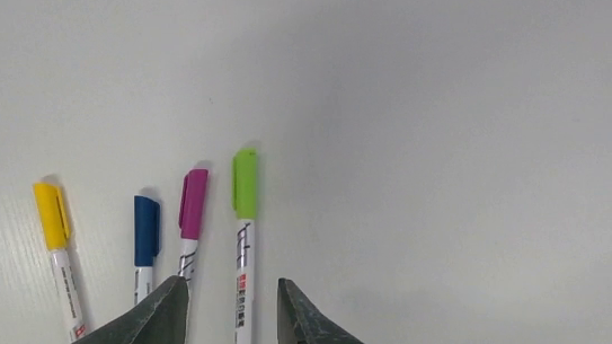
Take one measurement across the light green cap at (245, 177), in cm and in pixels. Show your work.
Physical size ≈ 4.2 cm
Endpoints: (245, 148), (245, 219)
Size in pixels = 219 − 148 = 71 px
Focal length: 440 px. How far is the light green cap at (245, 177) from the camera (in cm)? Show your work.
Distance from the camera = focal length × physical size ÷ size in pixels = 440 × 4.2 ÷ 71 = 26.0 cm
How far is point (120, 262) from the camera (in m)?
0.265
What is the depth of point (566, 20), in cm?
26.5
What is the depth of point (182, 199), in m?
0.261
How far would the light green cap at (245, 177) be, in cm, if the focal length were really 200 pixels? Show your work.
Distance from the camera = focal length × physical size ÷ size in pixels = 200 × 4.2 ÷ 71 = 11.8 cm
